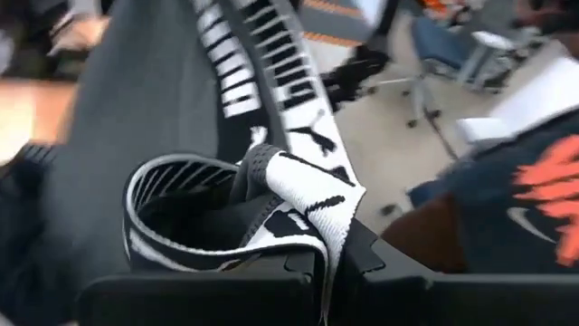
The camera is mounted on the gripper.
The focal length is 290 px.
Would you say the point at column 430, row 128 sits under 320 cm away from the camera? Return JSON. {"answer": true}
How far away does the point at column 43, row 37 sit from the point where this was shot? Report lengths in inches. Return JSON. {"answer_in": 16.3}
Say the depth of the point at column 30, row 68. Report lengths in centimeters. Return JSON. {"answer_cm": 44.0}
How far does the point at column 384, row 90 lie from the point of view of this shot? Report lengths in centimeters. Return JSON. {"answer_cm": 235.2}
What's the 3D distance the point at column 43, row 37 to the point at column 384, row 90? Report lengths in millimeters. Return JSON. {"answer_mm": 2270}
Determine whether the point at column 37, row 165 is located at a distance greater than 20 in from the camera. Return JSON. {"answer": false}
